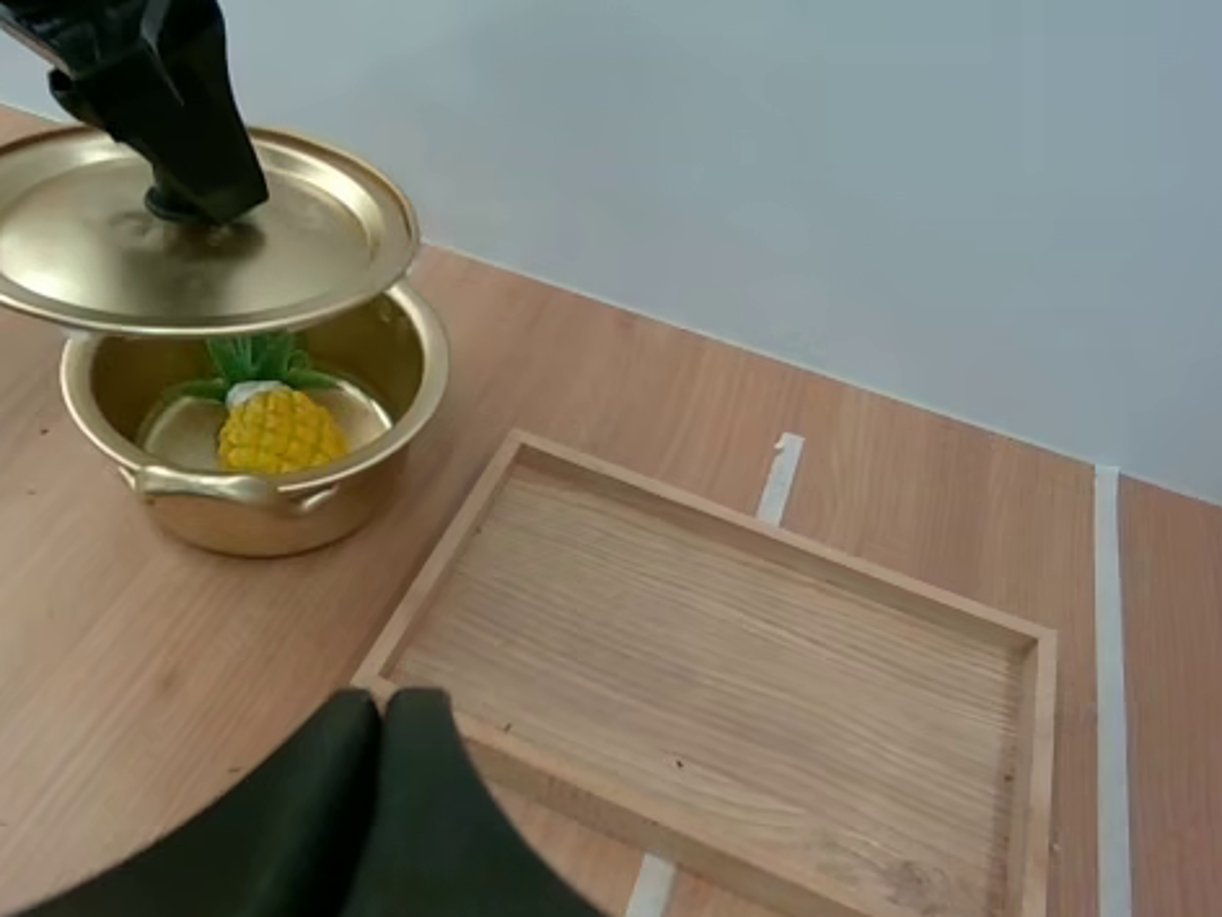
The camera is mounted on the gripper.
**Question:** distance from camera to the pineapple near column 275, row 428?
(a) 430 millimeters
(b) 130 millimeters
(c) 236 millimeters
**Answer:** (a) 430 millimeters

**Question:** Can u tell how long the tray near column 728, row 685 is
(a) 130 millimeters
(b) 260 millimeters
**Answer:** (b) 260 millimeters

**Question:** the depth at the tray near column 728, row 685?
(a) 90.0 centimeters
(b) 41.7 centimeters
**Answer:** (b) 41.7 centimeters

